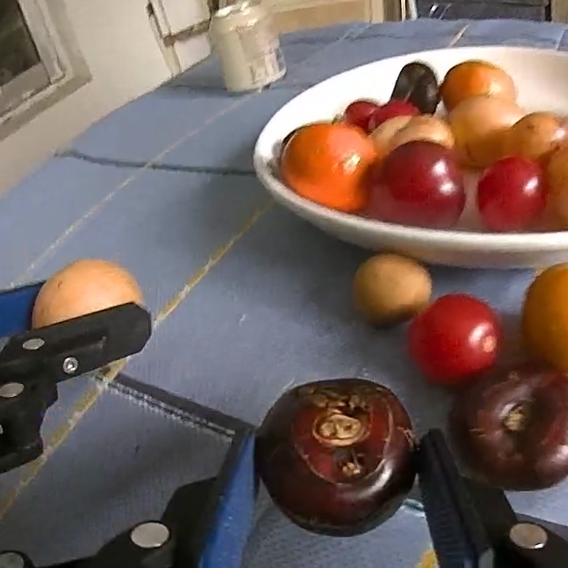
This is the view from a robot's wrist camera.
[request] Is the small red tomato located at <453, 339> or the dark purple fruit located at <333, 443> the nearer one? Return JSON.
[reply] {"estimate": "dark purple fruit"}
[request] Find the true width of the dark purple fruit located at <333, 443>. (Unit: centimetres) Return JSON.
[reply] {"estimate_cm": 3.6}
